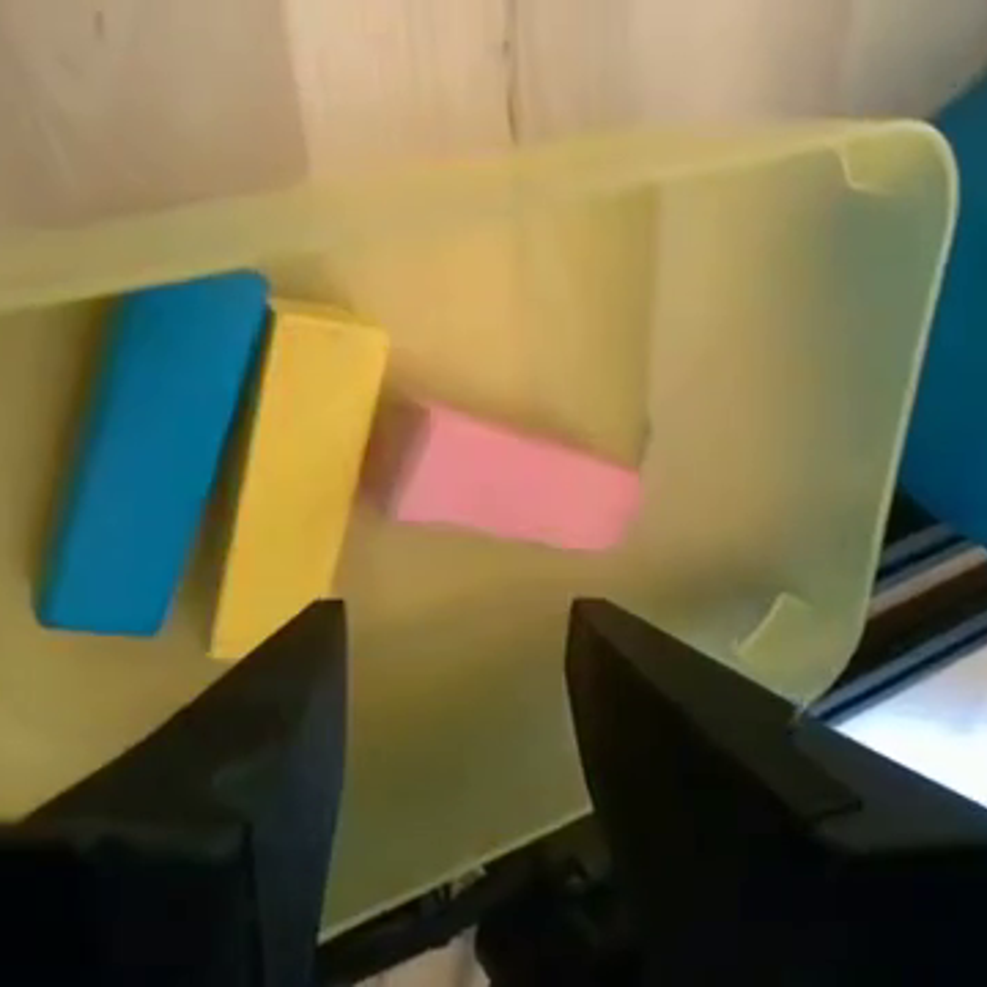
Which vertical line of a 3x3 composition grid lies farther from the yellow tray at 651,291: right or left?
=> Left.
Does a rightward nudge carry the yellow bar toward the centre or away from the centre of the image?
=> Toward the centre.
